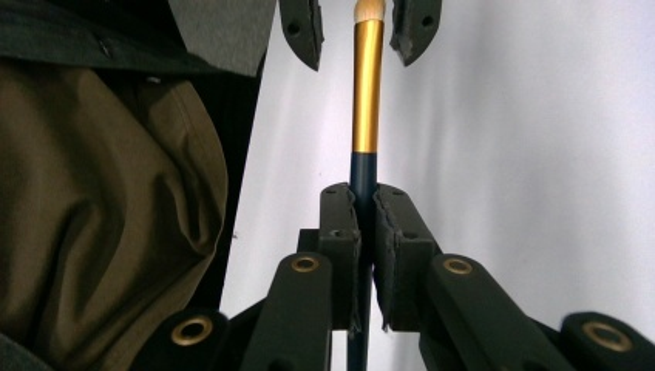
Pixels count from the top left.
Need the gold ferrule's length. Use a full sentence.
Answer:
The true length of the gold ferrule, not its pixel size, is 3.1 centimeters.
Find the distance between the gold ferrule and the camera. Use a full sentence.
Answer:
The gold ferrule is at a depth of 7.8 centimeters.
